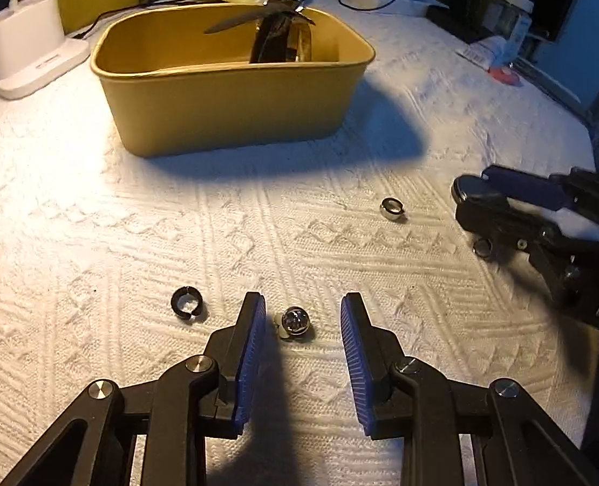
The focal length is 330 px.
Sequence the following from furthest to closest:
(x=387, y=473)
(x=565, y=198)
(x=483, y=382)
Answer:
(x=565, y=198) > (x=483, y=382) > (x=387, y=473)

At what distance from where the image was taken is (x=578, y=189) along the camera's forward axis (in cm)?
14.2

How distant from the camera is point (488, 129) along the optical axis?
9.66 inches

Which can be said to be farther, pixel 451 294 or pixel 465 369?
pixel 451 294

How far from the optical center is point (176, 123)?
0.155 m

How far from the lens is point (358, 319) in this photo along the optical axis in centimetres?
10.4

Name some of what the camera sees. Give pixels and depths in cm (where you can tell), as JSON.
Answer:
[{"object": "small shiny bead", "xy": [294, 321], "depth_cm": 12.6}, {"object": "white cloth", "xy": [91, 240], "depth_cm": 13.5}, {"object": "black ring", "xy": [188, 305]}]

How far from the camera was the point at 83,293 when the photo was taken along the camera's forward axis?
12.0 cm

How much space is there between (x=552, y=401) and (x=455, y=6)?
1.072 metres

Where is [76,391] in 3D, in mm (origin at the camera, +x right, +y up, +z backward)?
(-84, -59, -96)

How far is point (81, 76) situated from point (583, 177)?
387 millimetres

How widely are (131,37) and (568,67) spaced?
192.8 centimetres

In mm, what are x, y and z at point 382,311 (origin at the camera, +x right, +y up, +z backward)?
(36, -30, -139)

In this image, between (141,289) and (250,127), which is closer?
(141,289)

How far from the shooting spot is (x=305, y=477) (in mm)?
96

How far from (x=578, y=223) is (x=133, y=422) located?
0.298 meters

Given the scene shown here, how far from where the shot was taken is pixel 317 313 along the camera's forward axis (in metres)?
0.135

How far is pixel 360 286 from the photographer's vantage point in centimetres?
14.5
